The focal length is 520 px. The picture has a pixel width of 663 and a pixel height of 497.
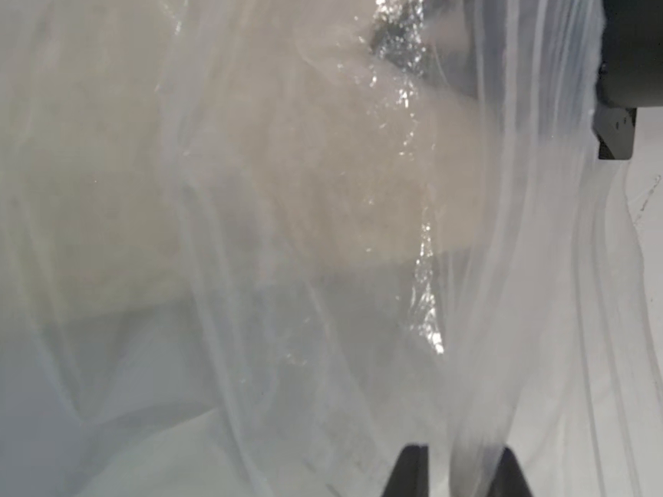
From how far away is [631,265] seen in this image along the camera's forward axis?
230 millimetres

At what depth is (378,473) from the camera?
24.3cm

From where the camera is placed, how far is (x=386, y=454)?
24.5cm

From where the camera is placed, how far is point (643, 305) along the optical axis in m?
0.23

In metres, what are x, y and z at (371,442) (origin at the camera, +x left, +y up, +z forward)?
(-0.021, -0.081, 0.248)

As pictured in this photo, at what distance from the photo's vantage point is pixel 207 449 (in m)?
0.26

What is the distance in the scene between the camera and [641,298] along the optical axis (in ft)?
0.74

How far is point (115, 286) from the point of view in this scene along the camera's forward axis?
276 mm

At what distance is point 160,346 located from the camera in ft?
0.89

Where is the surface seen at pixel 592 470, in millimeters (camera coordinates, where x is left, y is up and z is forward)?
(-116, -93, 220)

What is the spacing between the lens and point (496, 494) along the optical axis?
81 millimetres
